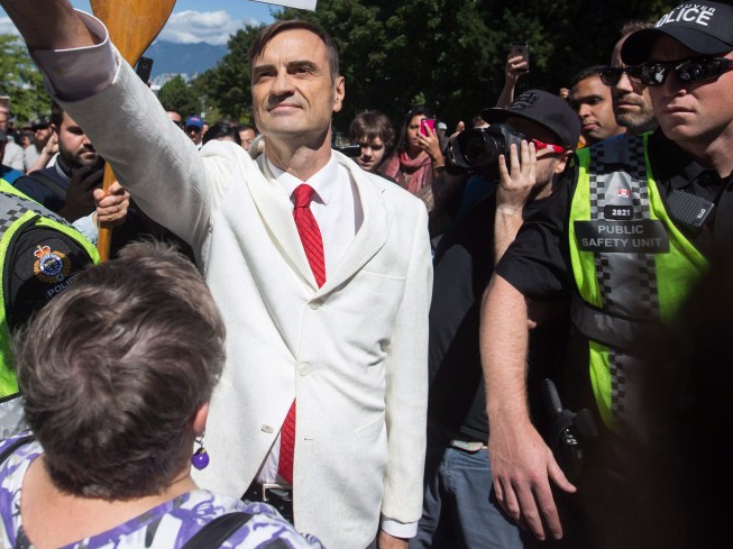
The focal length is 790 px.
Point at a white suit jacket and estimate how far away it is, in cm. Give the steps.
Pixel: (292, 320)
Edges: (122, 61), (412, 520)
Apparent size = √((412 − 122)² + (520 − 61)²) = 543 px
Physical size ≈ 92.7 cm
Distance from the camera = focal length × physical size ÷ apparent size = 790 × 92.7 ÷ 543 = 134.9 cm
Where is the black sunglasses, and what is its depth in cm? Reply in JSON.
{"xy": [686, 71], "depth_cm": 132.4}
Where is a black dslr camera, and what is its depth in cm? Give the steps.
Pixel: (485, 148)
Edges: (452, 162), (522, 135)
Apparent size = √((522 − 452)² + (162 − 135)²) = 75 px
Physical size ≈ 15.8 cm
Distance from the camera = focal length × physical size ÷ apparent size = 790 × 15.8 ÷ 75 = 166.4 cm
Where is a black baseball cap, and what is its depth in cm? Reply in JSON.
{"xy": [698, 33], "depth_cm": 131.2}
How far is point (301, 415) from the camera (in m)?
1.304
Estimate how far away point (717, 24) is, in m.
1.314
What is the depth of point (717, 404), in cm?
60.4
